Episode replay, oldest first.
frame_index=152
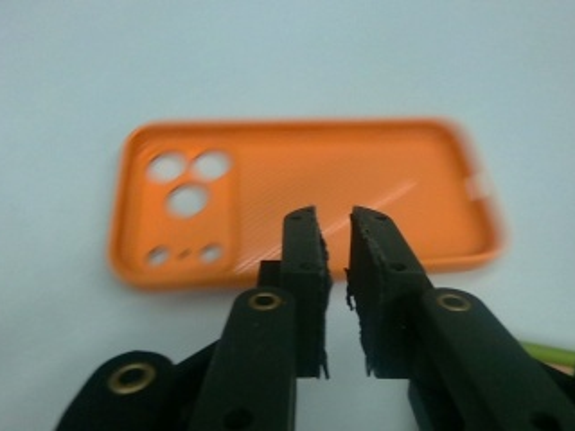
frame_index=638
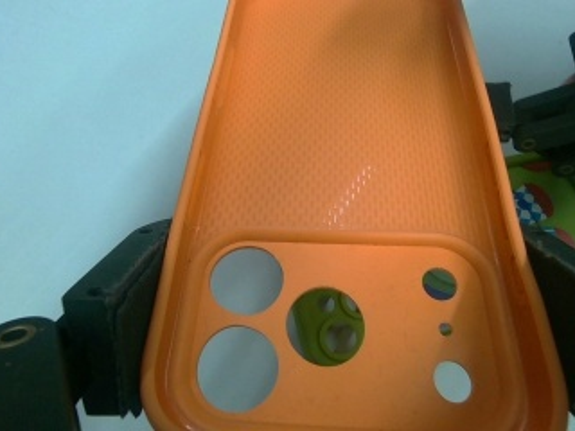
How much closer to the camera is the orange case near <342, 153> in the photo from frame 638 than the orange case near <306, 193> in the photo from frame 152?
5.9cm.
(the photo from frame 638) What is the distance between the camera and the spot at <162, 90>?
21.9cm.
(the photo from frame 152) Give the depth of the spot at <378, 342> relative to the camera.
7.6cm.
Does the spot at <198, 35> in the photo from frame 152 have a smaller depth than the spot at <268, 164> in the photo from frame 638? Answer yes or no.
No.
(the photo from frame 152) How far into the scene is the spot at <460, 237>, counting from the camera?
15.2cm.
